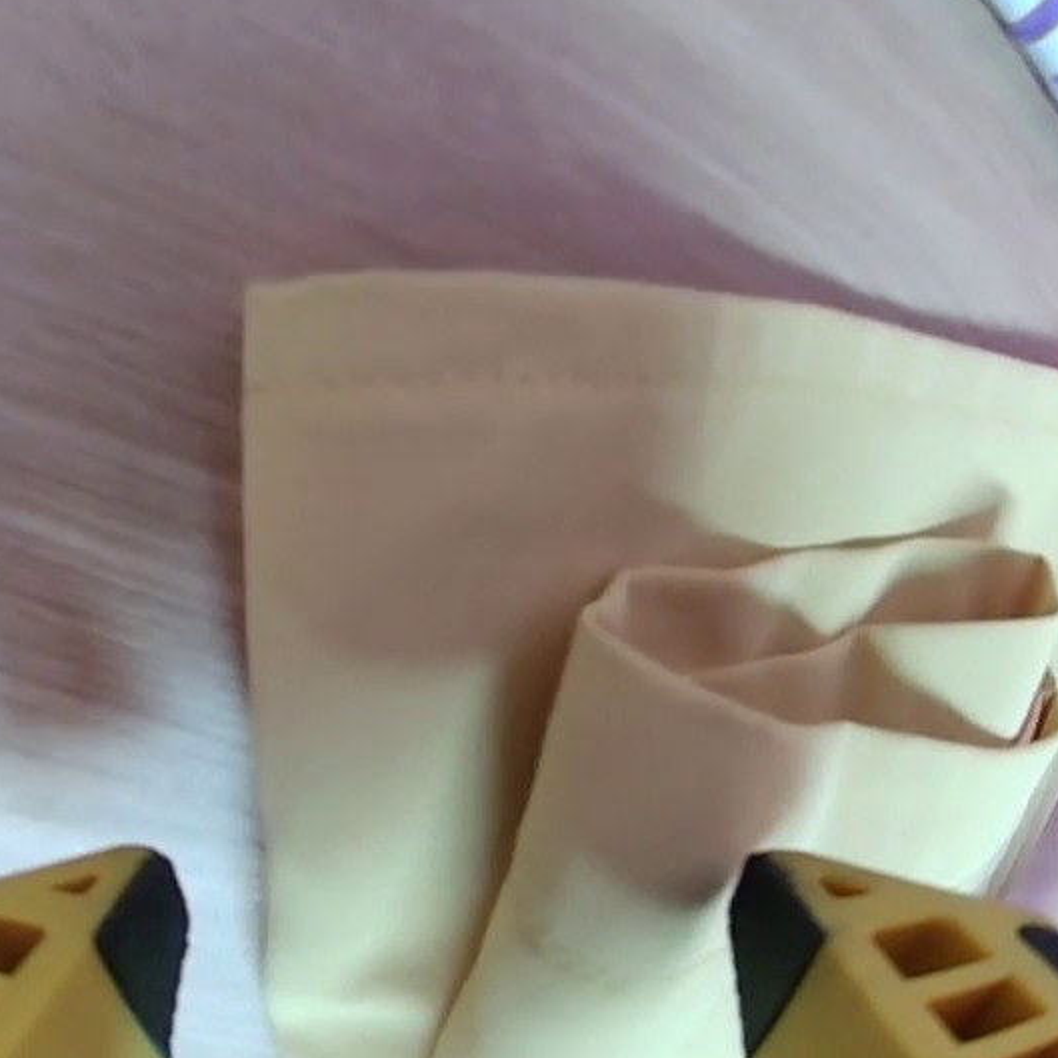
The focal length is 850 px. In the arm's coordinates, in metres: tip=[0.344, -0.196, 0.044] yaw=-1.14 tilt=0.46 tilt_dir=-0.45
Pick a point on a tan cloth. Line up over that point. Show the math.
Tan cloth: at (677, 579)
Going straight down, the gripper lands at: (380, 762)
Offset right in the picture ≈ 0.045 m
Offset up in the picture ≈ 0.027 m
Picture right, in the arm's axes = (cos(yaw), sin(yaw)) = (cos(-1.14), sin(-1.14)) = (0.418, -0.909)
Picture up, in the arm's axes = (-sin(yaw), cos(yaw)) = (0.909, 0.418)
Move = offset right × picture right + offset up × picture up = 0.045 × (0.418, -0.909) + 0.027 × (0.909, 0.418) = (0.043, -0.030) m
New position = tip + move = (0.344, -0.196) + (0.043, -0.030) = (0.387, -0.226) m
Length of the move = √(0.043² + (-0.030)²) = 0.052 m
Lined up already (within 0.02 m)? 0.052 ≥ 0.02, so no
